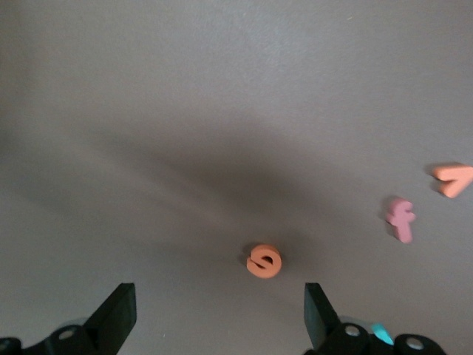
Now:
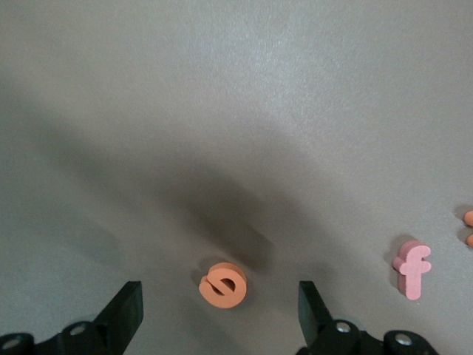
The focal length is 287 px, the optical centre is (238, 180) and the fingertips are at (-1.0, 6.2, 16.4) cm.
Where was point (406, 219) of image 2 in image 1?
[389, 183]
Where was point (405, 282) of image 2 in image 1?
[398, 231]
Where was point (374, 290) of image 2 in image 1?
[377, 241]
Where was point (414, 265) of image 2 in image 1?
[402, 217]
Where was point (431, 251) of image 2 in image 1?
[413, 204]
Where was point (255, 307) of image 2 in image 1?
[292, 272]
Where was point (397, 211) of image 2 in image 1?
[380, 179]
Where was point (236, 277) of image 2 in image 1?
[272, 253]
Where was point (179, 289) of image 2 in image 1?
[232, 270]
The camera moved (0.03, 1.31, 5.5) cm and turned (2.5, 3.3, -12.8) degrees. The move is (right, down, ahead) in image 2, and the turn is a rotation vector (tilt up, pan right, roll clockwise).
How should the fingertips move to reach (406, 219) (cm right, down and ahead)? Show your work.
Match in image 1: (389, 183)
Lens distortion: small
Without the rotation = (389, 183) rotated by (-2.5, -3.3, 12.8) degrees = (364, 226)
Parallax in x = 364 − 406 = -42 px
Pixels from centre = 364 − 238 = 126 px
Depth = (focal length × move right − pixels from centre × move ahead) ÷ parallax = (287 × 0.03 − 126 × 5.5) ÷ (-42) = (8.61 − 693) ÷ (-42) = -684.39 ÷ (-42) = 16.3 cm
Right of the camera = (x − centre x) × depth ÷ focal length = (406 − 238) × 16.3 ÷ 287 = 9.5 cm
Down from the camera = (y − centre y) × depth ÷ focal length = (219 − 180) × 16.3 ÷ 287 = 2.2 cm
From the fingertips = (right, down, depth) − fingertips = (9.5, 2.2, 16.3) − (-1.0, 6.2, 16.4) = (10.5, -4.0, -0.1) cm
Between the fingers? no
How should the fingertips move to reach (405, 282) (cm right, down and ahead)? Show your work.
Match in image 1: (398, 231)
Lens distortion: small
Without the rotation = (398, 231) rotated by (-2.5, -3.3, 12.8) degrees = (363, 274)
Parallax in x = 363 − 405 = -42 px
Pixels from centre = 363 − 238 = 125 px
Depth = (focal length × move right − pixels from centre × move ahead) ÷ parallax = (287 × 0.03 − 125 × 5.5) ÷ (-42) = (8.61 − 687.5) ÷ (-42) = -678.89 ÷ (-42) = 16.2 cm
Right of the camera = (x − centre x) × depth ÷ focal length = (405 − 238) × 16.2 ÷ 287 = 9.4 cm
Down from the camera = (y − centre y) × depth ÷ focal length = (282 − 180) × 16.2 ÷ 287 = 5.8 cm
From the fingertips = (right, down, depth) − fingertips = (9.4, 5.8, 16.2) − (-1.0, 6.2, 16.4) = (10.4, -0.4, -0.2) cm
Between the fingers? no
